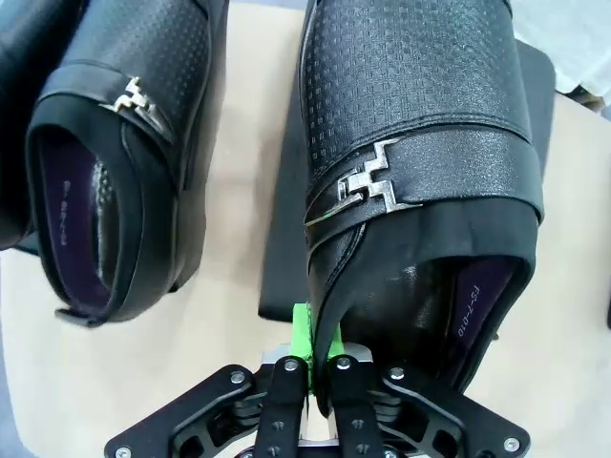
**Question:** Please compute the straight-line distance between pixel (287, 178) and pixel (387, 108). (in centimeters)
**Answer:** 14 cm

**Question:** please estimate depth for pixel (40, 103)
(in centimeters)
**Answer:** 13 cm

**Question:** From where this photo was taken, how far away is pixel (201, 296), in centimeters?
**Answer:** 31 cm

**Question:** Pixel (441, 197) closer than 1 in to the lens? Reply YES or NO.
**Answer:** NO

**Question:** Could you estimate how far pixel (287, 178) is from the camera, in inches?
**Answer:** 9 in

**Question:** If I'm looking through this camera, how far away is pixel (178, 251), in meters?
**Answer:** 0.22 m

